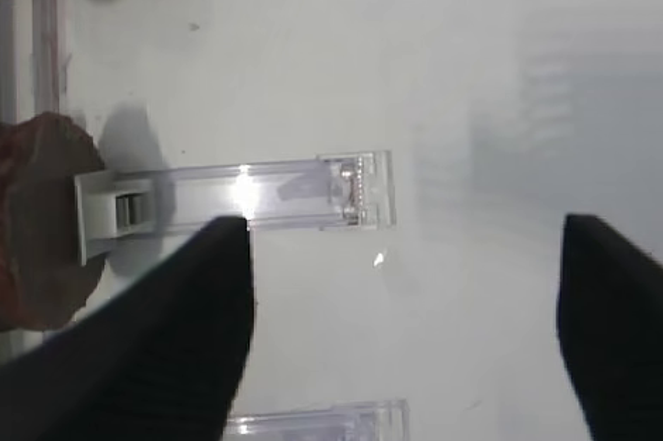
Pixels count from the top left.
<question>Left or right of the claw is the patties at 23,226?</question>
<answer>Left</answer>
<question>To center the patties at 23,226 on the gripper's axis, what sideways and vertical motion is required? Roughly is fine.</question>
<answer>Left by 15 cm; down by 7 cm</answer>
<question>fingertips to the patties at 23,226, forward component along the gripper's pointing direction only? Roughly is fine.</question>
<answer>About 13 cm</answer>
